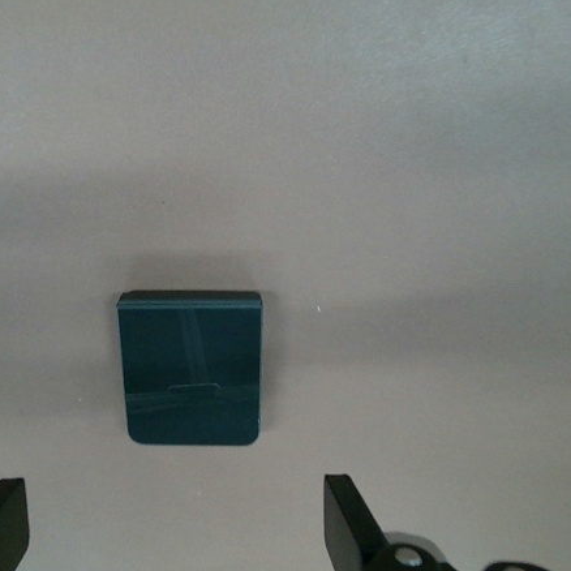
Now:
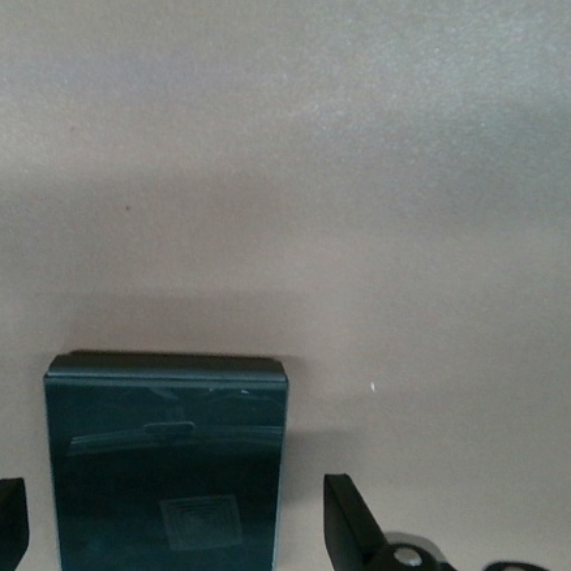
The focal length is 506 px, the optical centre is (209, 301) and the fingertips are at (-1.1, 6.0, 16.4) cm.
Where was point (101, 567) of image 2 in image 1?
[151, 426]
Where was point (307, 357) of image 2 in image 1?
[275, 290]
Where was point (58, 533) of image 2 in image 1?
[126, 405]
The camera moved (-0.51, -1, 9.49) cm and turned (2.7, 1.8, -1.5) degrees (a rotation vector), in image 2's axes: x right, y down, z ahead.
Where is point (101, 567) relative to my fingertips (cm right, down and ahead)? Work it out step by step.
Match in image 1: (151, 426)
Lens distortion: small
With the camera's turn undone = (151, 426) rotated by (-2.7, -1.8, 1.5) degrees = (130, 450)
Parallax in y = 450 − 567 = -117 px
Pixels from centre = 450 − 301 = 149 px
Depth = (focal length × move down − pixels from centre × move ahead) ÷ parallax = (506 × (-1) − 149 × 9.49) ÷ (-117) = (-506 − 1414.01) ÷ (-117) = -1920.01 ÷ (-117) = 16.4 cm
Right of the camera = (x − centre x) × depth ÷ focal length = (101 − 209) × 16.4 ÷ 506 = -3.5 cm
Down from the camera = (y − centre y) × depth ÷ focal length = (567 − 301) × 16.4 ÷ 506 = 8.6 cm
From the fingertips = (right, down, depth) − fingertips = (-3.5, 8.6, 16.4) − (-1.1, 6.0, 16.4) = (-2.4, 2.6, 0.0) cm
Would the fingertips close on that exact spot? no
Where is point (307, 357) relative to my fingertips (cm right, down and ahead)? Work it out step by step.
Match in image 1: (275, 290)
Lens distortion: small
With the camera's turn undone = (275, 290) rotated by (-2.7, -1.8, 1.5) degrees = (259, 315)
Parallax in x = 259 − 307 = -48 px
Pixels from centre = 259 − 209 = 50 px
Depth = (focal length × move right − pixels from centre × move ahead) ÷ parallax = (506 × (-0.51) − 50 × 9.49) ÷ (-48) = (-258.06 − 474.5) ÷ (-48) = -732.56 ÷ (-48) = 15.3 cm
Right of the camera = (x − centre x) × depth ÷ focal length = (307 − 209) × 15.3 ÷ 506 = 3.0 cm
Down from the camera = (y − centre y) × depth ÷ focal length = (357 − 301) × 15.3 ÷ 506 = 1.7 cm
From the fingertips = (right, down, depth) − fingertips = (3.0, 1.7, 15.3) − (-1.1, 6.0, 16.4) = (4.1, -4.3, -1.1) cm
Would the fingertips close on that exact spot? no
